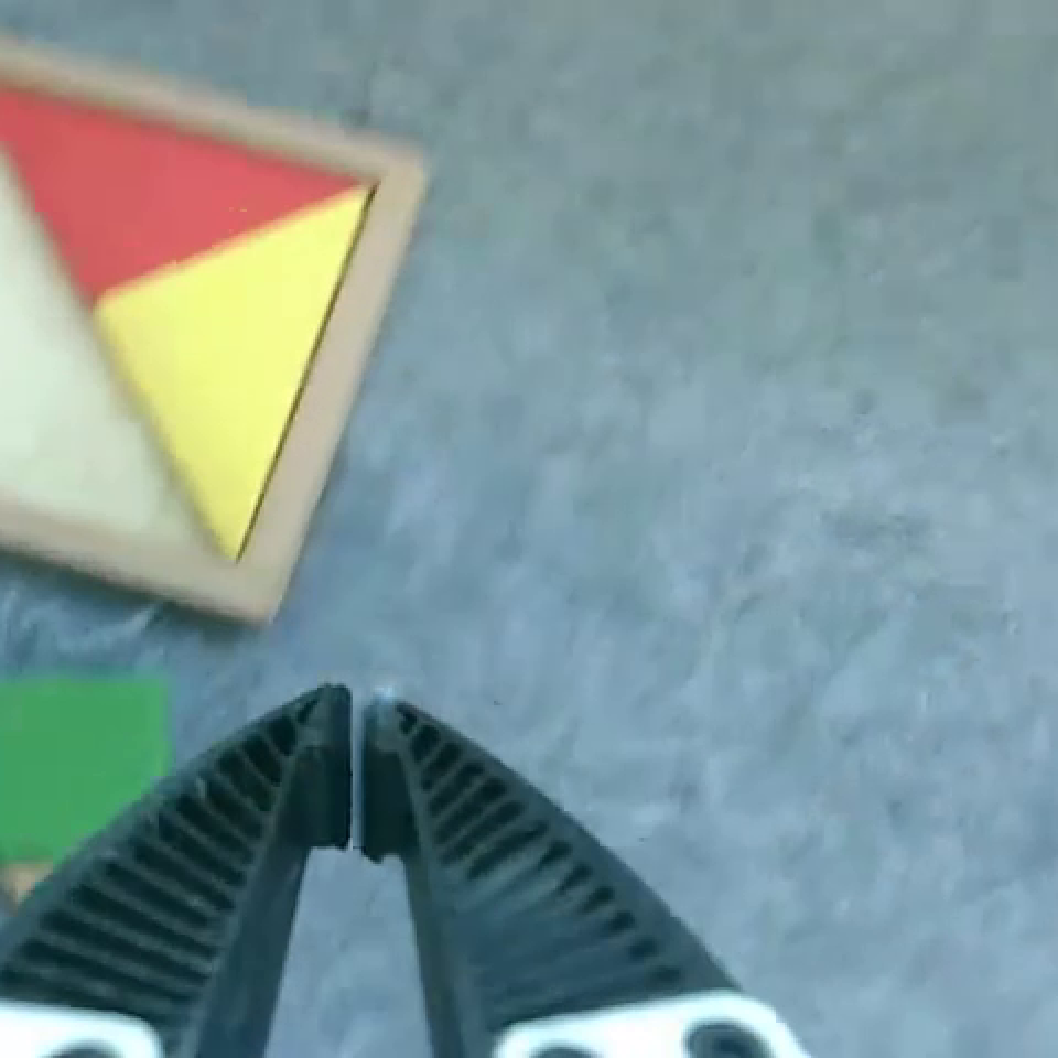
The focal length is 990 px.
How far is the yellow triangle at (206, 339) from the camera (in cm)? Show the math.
Real size ≈ 4.8 cm
Edge pixels: (100, 301), (304, 375)
Size in pixels = √((304 - 100)² + (375 - 301)²) = 217 px
Distance = focal length · real size / size in pixels = 990 · 4.8 / 217 = 21.9 cm
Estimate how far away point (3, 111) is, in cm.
23.9
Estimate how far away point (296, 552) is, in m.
0.207
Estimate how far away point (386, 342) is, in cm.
22.9
